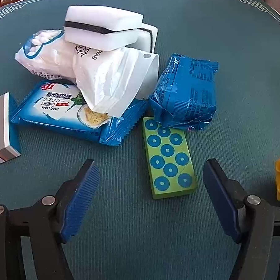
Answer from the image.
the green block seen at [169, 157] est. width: 1.2 in
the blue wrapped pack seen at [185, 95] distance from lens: 5.3 in
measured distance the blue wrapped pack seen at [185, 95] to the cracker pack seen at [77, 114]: 3.2 in
